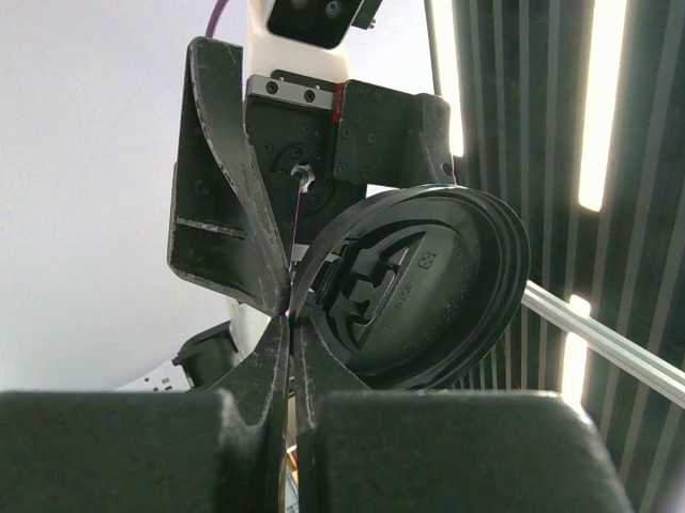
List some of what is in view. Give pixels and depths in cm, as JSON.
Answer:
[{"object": "lid", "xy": [412, 288], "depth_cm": 17.0}]

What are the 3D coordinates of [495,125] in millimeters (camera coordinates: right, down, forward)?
(858, -745, 2705)

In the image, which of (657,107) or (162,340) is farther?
(657,107)

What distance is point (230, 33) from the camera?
658 mm

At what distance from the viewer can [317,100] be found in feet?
0.763

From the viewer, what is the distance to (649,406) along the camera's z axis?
2.644 m

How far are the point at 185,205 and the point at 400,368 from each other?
112 millimetres

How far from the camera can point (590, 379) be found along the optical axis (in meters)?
2.911

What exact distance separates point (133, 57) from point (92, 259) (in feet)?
1.060

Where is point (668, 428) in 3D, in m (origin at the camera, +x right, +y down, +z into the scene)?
(1.731, 0.919, 2.593)

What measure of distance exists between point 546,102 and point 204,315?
2168mm

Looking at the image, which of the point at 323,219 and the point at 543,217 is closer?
the point at 323,219

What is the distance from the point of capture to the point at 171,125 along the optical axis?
2.257 ft

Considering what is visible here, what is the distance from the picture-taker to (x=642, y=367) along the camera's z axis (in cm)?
107.0

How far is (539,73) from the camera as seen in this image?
7.709 ft

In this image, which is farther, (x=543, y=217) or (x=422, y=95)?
(x=543, y=217)

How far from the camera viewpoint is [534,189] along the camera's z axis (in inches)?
105.15

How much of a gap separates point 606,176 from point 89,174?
2.327m
